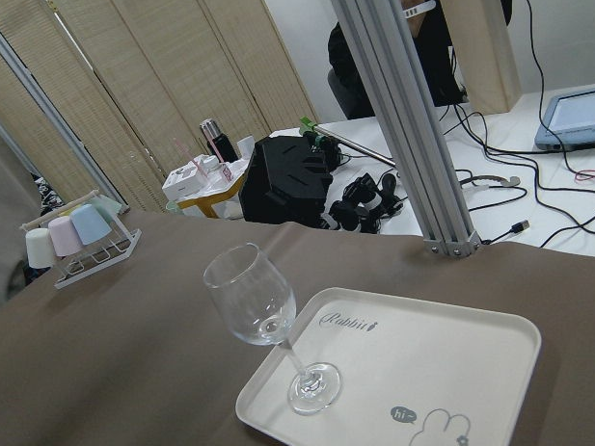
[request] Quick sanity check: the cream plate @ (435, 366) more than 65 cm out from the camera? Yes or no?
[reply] No
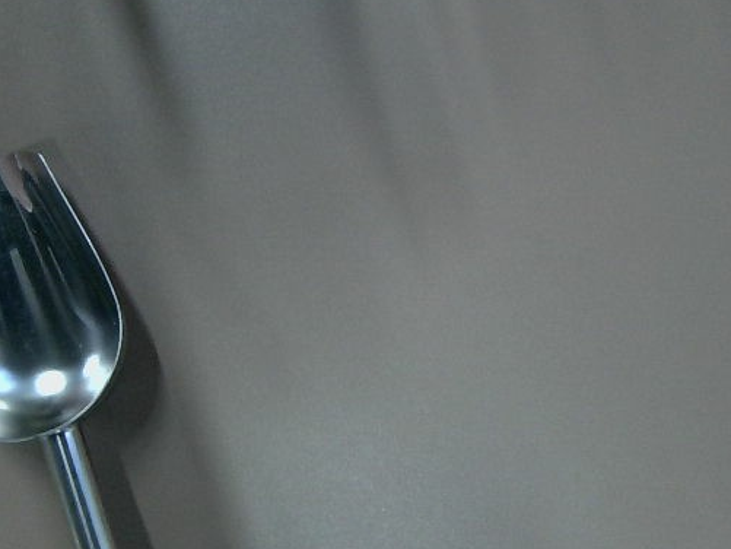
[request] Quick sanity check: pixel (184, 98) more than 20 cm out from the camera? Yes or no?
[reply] Yes
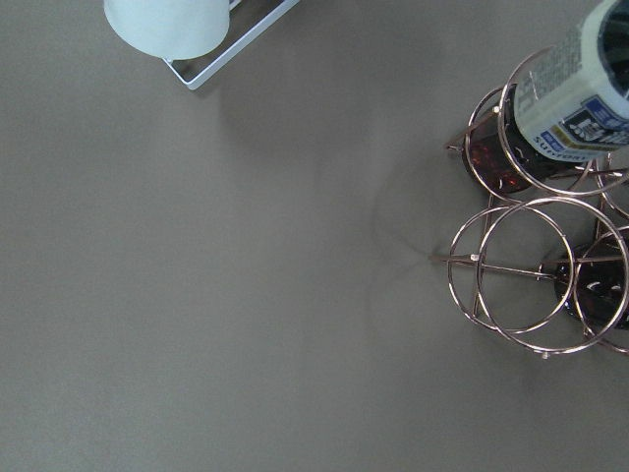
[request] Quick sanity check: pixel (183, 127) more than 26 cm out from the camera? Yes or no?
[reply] Yes
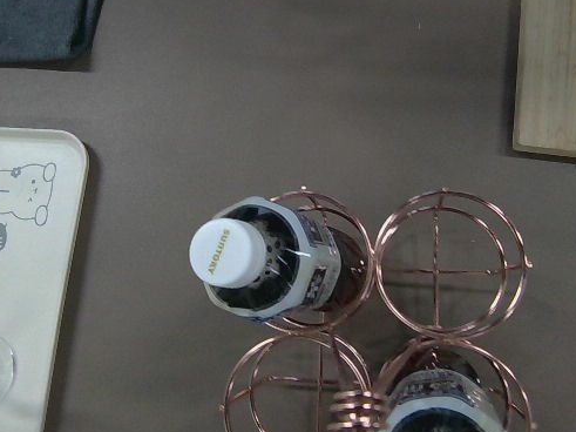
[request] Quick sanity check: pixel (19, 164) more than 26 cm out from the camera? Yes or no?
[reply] Yes
